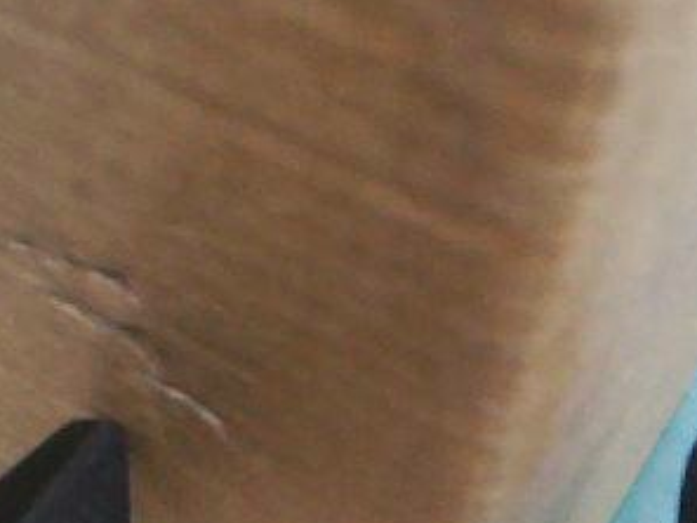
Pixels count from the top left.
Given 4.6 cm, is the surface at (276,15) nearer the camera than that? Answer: Nope
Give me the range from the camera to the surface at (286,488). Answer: About 12.1 cm.
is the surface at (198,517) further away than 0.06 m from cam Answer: Yep
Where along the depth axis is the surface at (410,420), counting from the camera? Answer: Close to 10.1 cm.
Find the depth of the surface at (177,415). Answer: Depth: 12.2 cm.
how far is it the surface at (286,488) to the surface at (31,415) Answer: The distance is about 3.8 cm.
